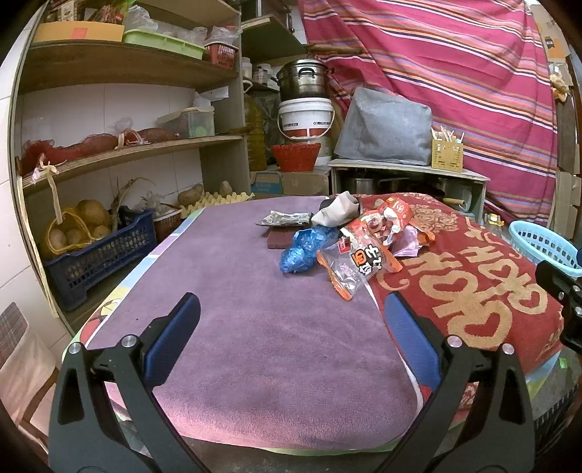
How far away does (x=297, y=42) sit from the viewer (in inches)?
37.59

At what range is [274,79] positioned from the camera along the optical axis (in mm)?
1142

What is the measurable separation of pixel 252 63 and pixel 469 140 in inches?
55.73

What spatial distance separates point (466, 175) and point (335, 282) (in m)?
0.887

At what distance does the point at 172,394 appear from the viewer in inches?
5.11

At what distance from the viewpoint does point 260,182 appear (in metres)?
0.976

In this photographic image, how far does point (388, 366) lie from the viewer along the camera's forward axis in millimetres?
151

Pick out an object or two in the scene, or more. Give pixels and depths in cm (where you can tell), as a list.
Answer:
- grey-white wad (336,209): 33.3 cm
- purple towel (254,346): 18.7 cm
- red towel (472,291): 20.7 cm
- crumpled blue plastic bag (303,249): 28.2 cm
- flattened silver foil wrapper (286,218)
- clear-and-orange snack wrapper (355,267)

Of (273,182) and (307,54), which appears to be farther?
(307,54)

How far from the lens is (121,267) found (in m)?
0.435

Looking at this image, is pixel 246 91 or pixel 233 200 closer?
pixel 233 200

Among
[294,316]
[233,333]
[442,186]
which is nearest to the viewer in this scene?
[233,333]

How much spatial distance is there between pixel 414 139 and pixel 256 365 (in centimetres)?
104.4

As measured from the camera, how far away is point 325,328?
0.203 m

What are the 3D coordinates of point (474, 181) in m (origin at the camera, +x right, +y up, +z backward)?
(0.807, 0.221, -0.726)

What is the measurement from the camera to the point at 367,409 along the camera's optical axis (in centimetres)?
11.8

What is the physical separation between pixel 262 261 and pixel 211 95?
0.893m

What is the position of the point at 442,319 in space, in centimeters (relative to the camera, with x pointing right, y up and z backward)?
(16.0, -9.3, -18.4)
